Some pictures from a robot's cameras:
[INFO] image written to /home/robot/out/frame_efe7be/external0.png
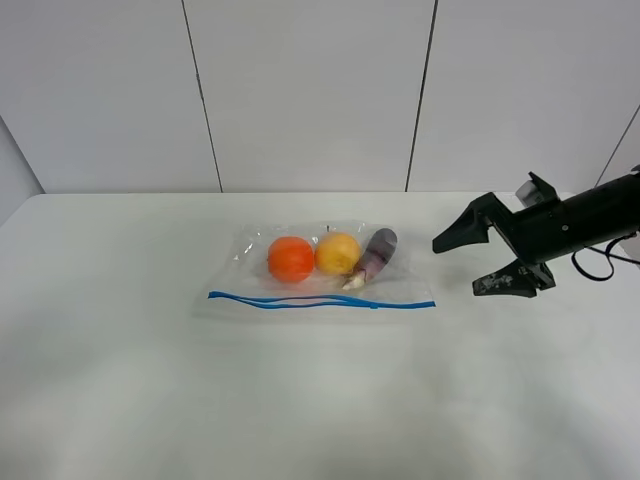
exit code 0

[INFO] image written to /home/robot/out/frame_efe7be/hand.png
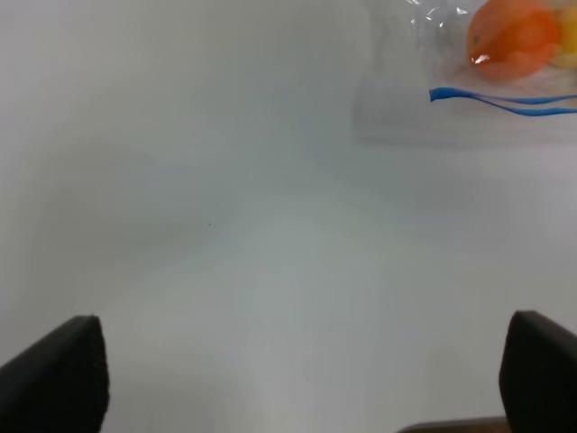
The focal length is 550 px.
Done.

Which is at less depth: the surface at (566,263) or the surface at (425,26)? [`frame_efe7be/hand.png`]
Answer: the surface at (566,263)
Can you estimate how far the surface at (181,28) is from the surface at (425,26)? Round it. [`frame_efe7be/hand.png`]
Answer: 19 cm
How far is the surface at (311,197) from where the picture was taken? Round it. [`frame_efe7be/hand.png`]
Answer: 38 cm
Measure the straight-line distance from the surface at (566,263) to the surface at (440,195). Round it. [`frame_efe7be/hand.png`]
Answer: 9 cm
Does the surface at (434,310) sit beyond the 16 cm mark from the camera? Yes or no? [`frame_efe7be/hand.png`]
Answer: yes
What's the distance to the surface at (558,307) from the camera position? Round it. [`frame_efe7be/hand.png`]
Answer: 36 cm
